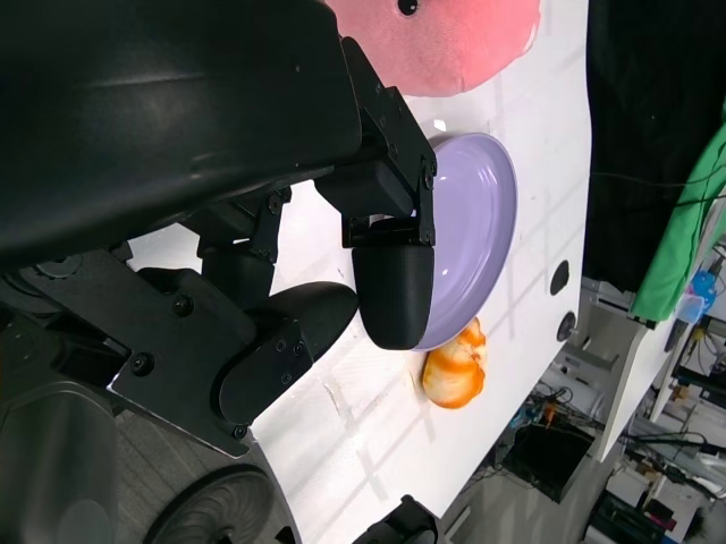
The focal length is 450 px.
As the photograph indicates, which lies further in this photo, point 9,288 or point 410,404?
point 410,404

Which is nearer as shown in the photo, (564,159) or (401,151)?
(401,151)

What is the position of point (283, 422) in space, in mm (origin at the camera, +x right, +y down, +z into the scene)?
(-69, 120, 359)

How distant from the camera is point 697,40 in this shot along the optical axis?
0.701 metres

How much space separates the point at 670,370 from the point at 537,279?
2.519m

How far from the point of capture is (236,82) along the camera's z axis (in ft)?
0.219

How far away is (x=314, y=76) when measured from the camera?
0.080 m

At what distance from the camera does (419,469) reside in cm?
57.9

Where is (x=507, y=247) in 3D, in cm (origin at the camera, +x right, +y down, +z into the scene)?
(14.9, -2.6, 48.6)

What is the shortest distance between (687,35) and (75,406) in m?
0.963

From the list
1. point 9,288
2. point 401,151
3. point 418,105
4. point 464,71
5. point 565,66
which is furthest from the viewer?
point 565,66

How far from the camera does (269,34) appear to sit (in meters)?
0.072

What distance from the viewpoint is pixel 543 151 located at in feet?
1.701

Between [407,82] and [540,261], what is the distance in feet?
1.418

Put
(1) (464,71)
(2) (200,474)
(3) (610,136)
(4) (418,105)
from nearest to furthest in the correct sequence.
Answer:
1. (1) (464,71)
2. (4) (418,105)
3. (3) (610,136)
4. (2) (200,474)

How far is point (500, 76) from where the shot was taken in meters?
0.408

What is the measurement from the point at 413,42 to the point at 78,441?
1.338 ft

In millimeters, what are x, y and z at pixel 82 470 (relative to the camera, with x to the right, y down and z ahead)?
(-236, 164, 366)

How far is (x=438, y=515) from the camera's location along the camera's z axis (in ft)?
2.282

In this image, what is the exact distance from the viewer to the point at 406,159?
0.407 feet

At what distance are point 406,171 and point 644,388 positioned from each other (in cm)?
167.4

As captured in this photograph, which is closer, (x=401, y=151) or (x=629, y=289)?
(x=401, y=151)

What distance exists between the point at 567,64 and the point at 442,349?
0.341 m
